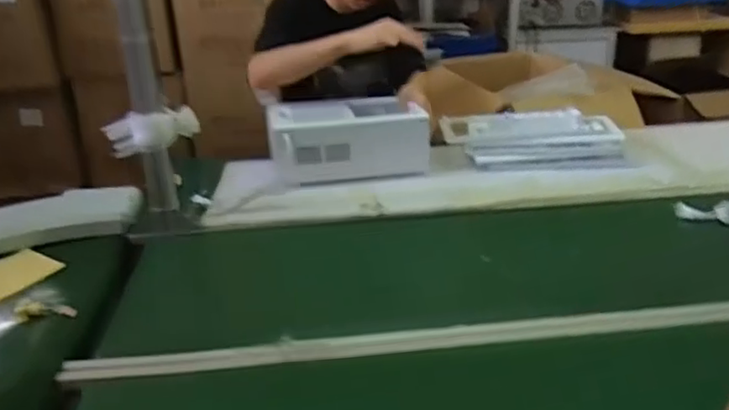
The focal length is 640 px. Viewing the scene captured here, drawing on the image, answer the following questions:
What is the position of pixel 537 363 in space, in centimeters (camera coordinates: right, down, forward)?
(21.3, 19.5, 78.2)

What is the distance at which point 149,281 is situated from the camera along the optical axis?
4.012ft

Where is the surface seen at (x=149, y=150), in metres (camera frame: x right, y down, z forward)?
(-0.395, -0.099, 1.166)

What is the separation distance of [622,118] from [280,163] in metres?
1.021

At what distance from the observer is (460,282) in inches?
55.33

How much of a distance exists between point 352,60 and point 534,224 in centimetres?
66.0

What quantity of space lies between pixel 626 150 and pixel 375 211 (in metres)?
0.777

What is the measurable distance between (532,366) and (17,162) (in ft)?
6.667

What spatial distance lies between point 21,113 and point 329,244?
4.587 feet

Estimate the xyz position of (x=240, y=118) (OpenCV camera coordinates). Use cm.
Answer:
(-45.0, -31.6, 230.8)

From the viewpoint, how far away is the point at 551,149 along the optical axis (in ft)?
4.908

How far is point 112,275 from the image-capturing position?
3.533ft

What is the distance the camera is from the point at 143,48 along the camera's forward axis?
109.5 cm

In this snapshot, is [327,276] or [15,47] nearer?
[327,276]

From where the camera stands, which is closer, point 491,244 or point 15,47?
point 491,244

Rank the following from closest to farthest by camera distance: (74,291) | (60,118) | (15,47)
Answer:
(74,291)
(15,47)
(60,118)

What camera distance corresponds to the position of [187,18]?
2120mm

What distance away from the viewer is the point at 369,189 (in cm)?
141.9

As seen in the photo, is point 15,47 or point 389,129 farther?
point 15,47

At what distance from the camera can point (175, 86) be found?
219.9cm

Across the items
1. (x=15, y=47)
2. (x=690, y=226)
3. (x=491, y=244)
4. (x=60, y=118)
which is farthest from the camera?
(x=60, y=118)

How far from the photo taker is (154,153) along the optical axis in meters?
1.174

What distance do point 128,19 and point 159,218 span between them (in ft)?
1.207
